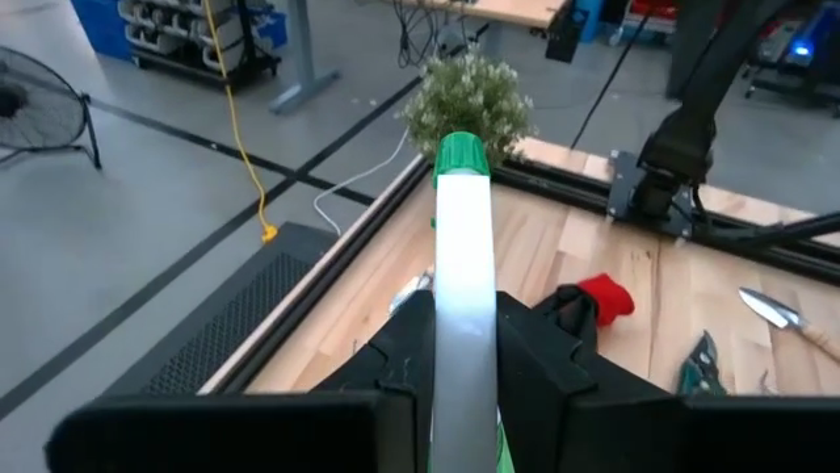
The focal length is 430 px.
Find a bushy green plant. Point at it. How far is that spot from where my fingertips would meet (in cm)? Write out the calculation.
Where the fingertips would meet: at (462, 314), depth ≈ 11.0 cm
Bushy green plant: at (467, 99), depth ≈ 55.9 cm
Ahead = object depth - fingertip depth = 55.9 - 11.0 = 44.9 cm
Right of the fingertips ≈ 4.8 cm
Down from the fingertips ≈ -20.5 cm
Distance = sqrt(ahead^2 + right^2 + down^2) = sqrt(44.9^2 + 4.8^2 + (-20.5)^2) = 49.6 cm
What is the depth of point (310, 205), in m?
2.014
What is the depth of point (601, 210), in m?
0.686
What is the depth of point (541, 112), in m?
2.865
